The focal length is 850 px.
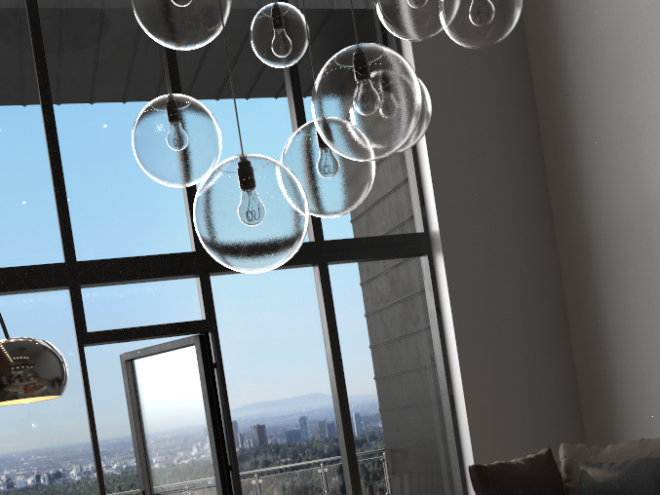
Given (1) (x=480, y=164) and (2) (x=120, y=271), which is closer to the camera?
(2) (x=120, y=271)

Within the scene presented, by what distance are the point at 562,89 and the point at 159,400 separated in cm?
365

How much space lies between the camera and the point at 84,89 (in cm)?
598

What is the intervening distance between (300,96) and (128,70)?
1197 millimetres

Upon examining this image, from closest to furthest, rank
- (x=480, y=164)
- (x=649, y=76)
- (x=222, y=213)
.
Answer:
(x=222, y=213) → (x=649, y=76) → (x=480, y=164)

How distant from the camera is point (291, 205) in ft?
5.67

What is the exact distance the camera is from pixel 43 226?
224 inches

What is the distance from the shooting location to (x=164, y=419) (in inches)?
237

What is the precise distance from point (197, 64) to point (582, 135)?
2.73 metres

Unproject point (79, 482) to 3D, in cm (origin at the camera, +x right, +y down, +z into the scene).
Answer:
(-164, 151, 535)

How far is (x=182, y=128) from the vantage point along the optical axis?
2282mm

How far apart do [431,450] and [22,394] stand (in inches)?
157

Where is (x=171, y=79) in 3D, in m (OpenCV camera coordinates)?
(-1.08, -1.11, 6.08)

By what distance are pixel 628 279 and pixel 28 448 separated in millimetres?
4113

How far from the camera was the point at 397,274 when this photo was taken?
6.42m

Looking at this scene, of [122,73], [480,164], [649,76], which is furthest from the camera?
[480,164]

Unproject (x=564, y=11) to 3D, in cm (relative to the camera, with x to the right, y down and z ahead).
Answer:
(163, -160, 645)

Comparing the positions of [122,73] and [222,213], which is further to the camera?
[122,73]

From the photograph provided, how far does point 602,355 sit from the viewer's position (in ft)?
20.1

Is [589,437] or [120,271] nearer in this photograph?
[120,271]

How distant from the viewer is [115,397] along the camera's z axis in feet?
72.2

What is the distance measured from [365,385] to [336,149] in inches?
173

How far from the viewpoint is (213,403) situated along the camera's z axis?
18.8ft
